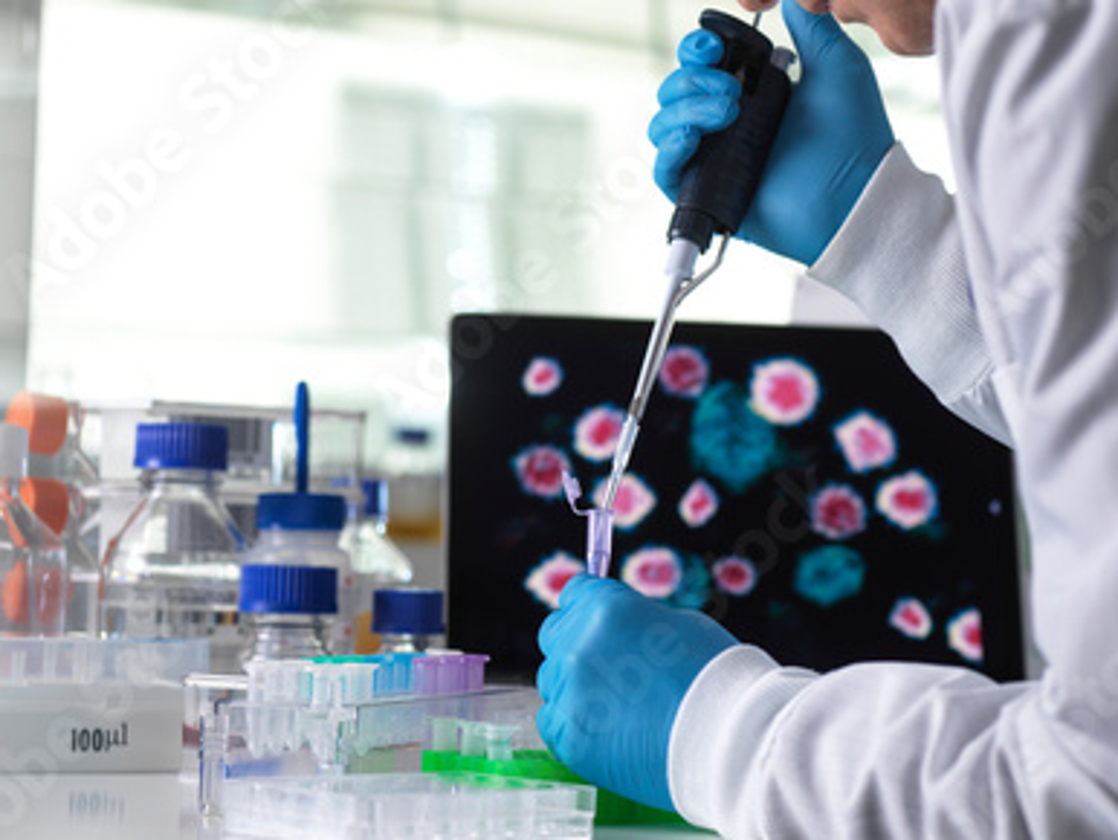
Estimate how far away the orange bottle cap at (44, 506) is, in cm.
123.2
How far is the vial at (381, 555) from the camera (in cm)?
153.9
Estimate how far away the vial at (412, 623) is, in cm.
122.4
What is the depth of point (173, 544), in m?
1.259
